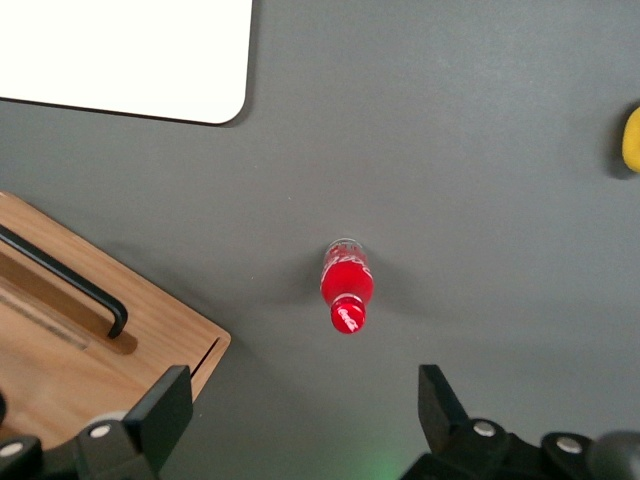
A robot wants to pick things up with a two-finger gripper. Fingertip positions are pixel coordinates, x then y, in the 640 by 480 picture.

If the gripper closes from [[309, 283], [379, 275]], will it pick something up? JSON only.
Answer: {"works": false, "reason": "slips"}

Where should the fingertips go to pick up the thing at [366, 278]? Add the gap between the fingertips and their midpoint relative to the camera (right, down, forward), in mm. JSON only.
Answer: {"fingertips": [[317, 306], [375, 294]], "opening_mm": 49, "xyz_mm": [18, 50, 322]}

